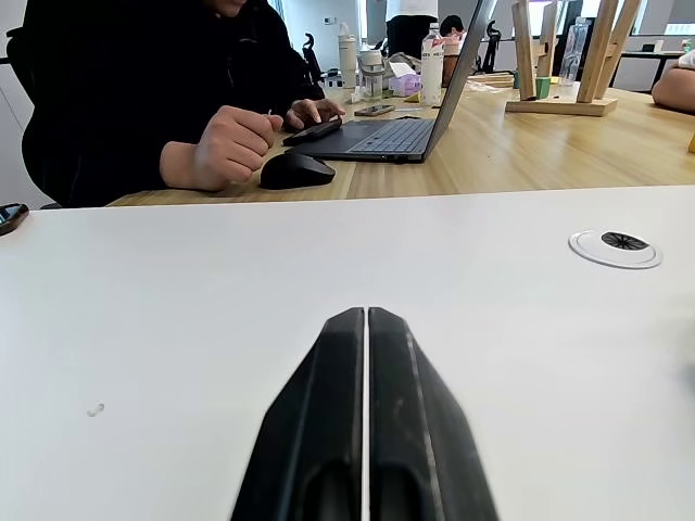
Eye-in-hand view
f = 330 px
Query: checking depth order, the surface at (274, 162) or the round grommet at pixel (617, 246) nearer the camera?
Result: The round grommet at pixel (617, 246)
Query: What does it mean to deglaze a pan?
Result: Adding liquid to loosen the browned bits
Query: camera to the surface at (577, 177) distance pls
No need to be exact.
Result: About 380 millimetres
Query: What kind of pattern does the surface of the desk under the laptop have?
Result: It has a light wood grain pattern.
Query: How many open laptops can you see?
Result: There is one open laptop.
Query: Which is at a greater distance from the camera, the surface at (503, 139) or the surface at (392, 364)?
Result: The surface at (503, 139)
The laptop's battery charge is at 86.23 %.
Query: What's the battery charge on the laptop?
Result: 86.23 %
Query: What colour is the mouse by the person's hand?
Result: The mouse is black.
